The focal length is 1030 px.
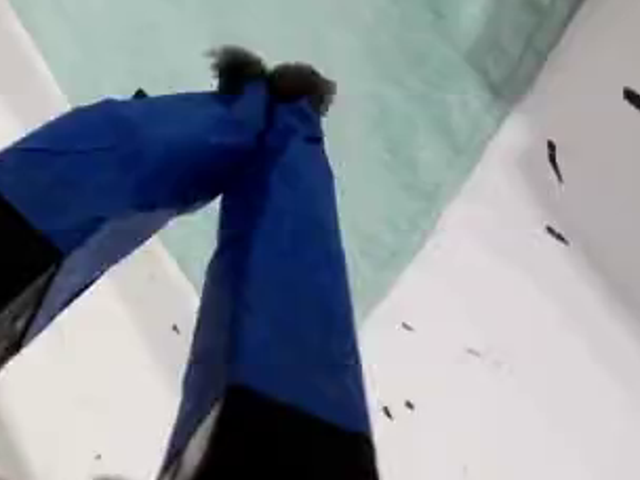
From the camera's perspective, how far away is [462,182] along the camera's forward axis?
0.27 meters

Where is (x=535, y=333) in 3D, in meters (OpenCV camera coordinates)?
(0.052, 0.022, 0.259)

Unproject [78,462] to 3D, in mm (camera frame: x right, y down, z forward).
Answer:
(-97, 89, 417)

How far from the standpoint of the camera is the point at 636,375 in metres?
0.24

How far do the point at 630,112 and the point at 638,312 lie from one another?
0.04 m

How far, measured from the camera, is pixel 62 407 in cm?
41.9

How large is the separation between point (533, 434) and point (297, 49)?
4.83 inches

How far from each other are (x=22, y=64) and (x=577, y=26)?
0.25m

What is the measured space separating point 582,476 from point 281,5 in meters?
0.15

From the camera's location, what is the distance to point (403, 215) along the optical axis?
28.0 centimetres

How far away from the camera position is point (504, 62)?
0.25m

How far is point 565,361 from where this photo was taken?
0.25 m

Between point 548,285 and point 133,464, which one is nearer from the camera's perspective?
point 548,285

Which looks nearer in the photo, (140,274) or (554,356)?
(554,356)

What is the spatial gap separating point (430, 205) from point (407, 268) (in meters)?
0.02

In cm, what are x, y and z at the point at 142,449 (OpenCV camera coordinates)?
(-6.6, 7.7, 38.3)

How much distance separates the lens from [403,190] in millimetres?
279

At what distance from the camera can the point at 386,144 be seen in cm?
28.0

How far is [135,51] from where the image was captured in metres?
0.35

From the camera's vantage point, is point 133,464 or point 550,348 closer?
point 550,348

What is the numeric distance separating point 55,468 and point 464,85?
261 mm
